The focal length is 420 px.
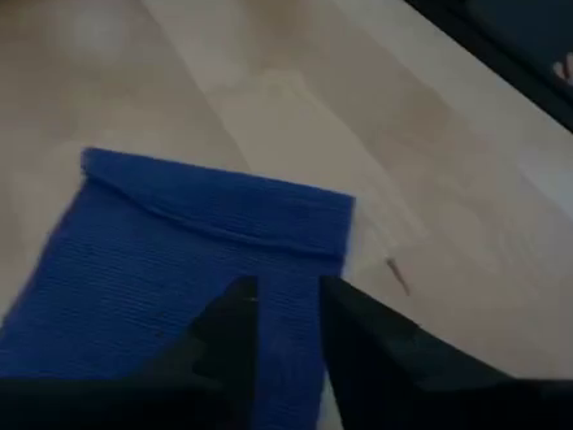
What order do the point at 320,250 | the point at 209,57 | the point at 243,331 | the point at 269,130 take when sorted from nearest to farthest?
the point at 243,331, the point at 320,250, the point at 269,130, the point at 209,57

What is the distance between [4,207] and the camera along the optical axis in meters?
0.138

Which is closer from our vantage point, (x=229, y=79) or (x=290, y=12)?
(x=229, y=79)

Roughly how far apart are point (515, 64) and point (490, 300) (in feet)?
0.372

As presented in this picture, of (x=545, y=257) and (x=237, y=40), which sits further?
(x=237, y=40)

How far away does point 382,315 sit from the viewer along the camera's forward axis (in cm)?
8.2

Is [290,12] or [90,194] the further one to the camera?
[290,12]

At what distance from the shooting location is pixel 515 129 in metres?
0.163

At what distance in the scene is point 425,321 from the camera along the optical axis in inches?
4.82

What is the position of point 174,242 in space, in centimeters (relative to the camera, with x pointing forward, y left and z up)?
(13.4, 3.6, -0.9)

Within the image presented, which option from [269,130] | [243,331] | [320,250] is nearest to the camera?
[243,331]

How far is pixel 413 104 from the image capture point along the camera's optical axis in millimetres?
169

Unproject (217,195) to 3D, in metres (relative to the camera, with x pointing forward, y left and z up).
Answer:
(0.143, 0.024, 0.007)

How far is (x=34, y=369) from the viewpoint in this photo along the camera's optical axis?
110mm

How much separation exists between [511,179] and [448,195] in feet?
0.077

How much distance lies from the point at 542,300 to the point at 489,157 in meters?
0.053

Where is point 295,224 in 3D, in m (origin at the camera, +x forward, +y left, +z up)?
(0.138, -0.003, -0.003)

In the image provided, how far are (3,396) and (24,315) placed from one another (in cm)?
10.3

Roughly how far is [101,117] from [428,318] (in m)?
0.138

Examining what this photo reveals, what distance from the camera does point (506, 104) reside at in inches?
6.70

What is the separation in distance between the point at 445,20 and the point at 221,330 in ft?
0.625

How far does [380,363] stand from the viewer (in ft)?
0.226

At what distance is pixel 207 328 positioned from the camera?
0.072 meters
